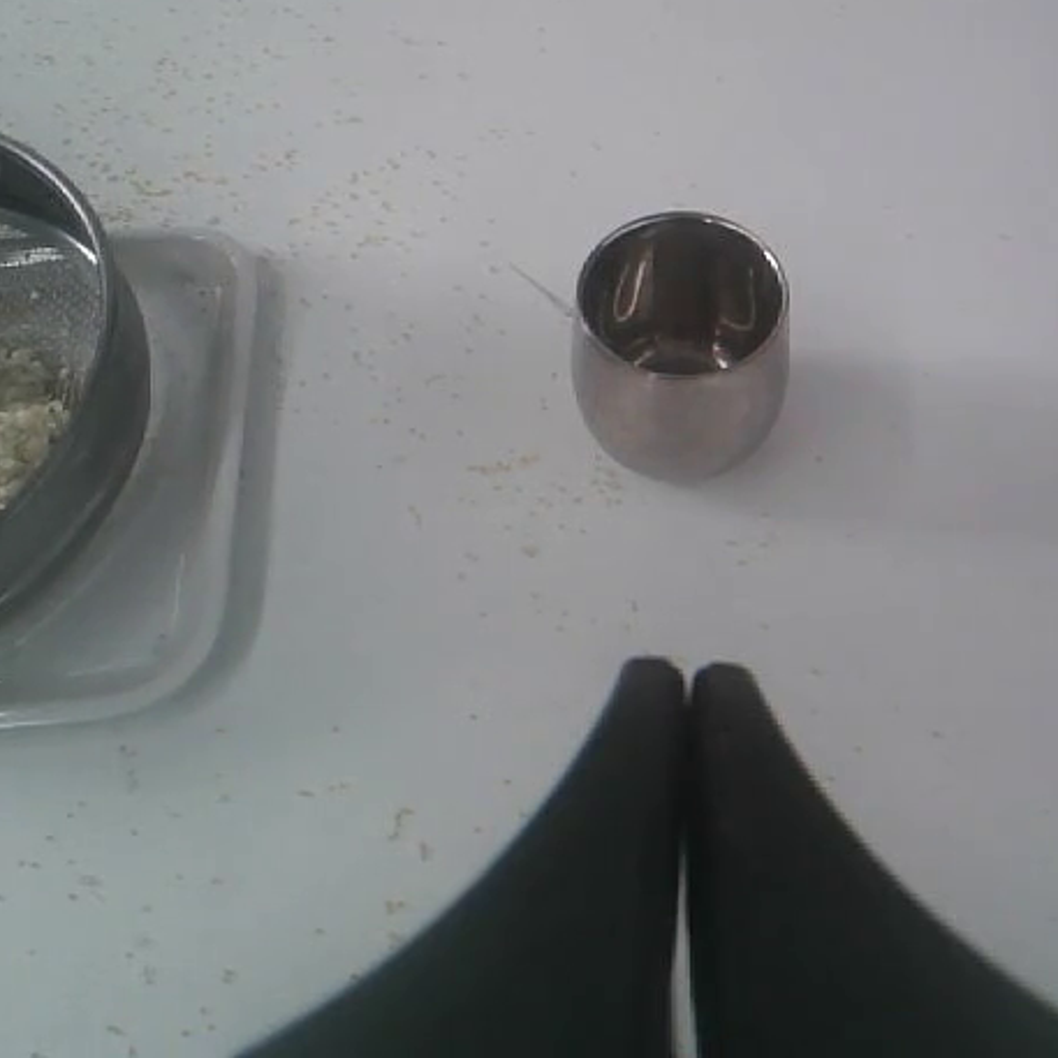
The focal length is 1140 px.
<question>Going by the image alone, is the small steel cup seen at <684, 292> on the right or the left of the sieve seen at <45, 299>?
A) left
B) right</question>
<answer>B)</answer>
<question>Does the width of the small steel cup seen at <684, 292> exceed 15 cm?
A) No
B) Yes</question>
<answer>A)</answer>
